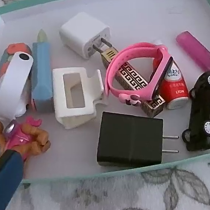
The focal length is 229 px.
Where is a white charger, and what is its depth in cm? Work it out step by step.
Location: (84, 35)
Endpoints: (72, 50), (96, 18)
Size in pixels = √((96 − 72)² + (50 − 18)²) = 40 px
True size ≈ 4.5 cm
Depth = focal length × true size ÷ size in pixels = 229 × 4.5 ÷ 40 = 25.8 cm
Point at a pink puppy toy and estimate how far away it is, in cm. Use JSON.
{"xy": [7, 139], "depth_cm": 18.6}
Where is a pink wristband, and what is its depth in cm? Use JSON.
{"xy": [134, 71], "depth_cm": 20.7}
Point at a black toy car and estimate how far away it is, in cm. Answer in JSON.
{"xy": [207, 116], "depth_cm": 17.6}
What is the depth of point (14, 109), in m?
0.189
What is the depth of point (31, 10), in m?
0.296
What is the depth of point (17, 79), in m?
0.186
